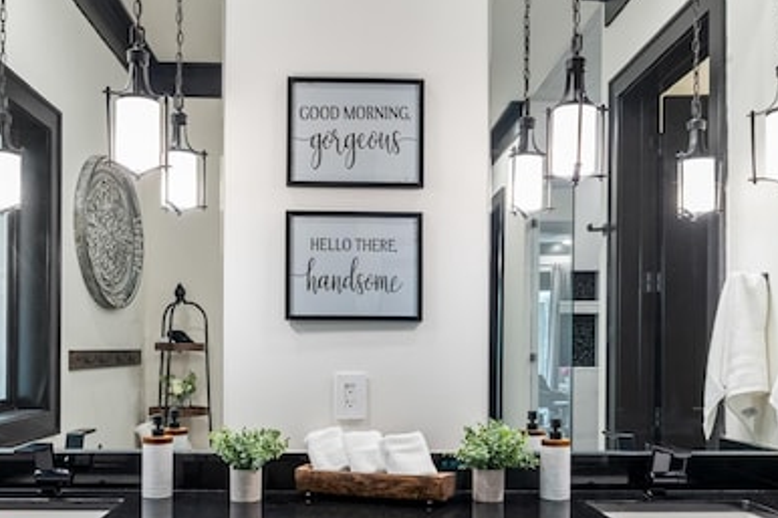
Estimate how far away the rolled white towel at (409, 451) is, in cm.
183.1
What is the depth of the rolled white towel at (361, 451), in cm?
185.4
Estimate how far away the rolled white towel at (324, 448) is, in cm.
187.3
